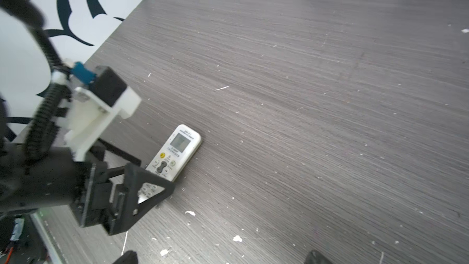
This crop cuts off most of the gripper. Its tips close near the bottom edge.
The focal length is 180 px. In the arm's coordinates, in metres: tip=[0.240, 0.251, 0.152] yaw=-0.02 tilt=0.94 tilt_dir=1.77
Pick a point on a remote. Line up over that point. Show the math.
Remote: at (179, 148)
Where the gripper would land: (254, 252)
Gap right in the picture ≈ -0.103 m
Gap up in the picture ≈ 0.138 m
Picture right, in the arm's axes = (cos(yaw), sin(yaw)) = (cos(-0.02), sin(-0.02)) = (1.000, -0.020)
Picture up, in the arm's axes = (-sin(yaw), cos(yaw)) = (0.020, 1.000)
Move = gap right × picture right + gap up × picture up = -0.103 × (1.000, -0.020) + 0.138 × (0.020, 1.000) = (-0.100, 0.140) m
New position = tip + move = (0.240, 0.251) + (-0.100, 0.140) = (0.140, 0.391) m
Length of the move = √((-0.100)² + 0.140²) = 0.172 m
Lined up before the move (within 0.02 m)? 0.172 ≥ 0.02, so no
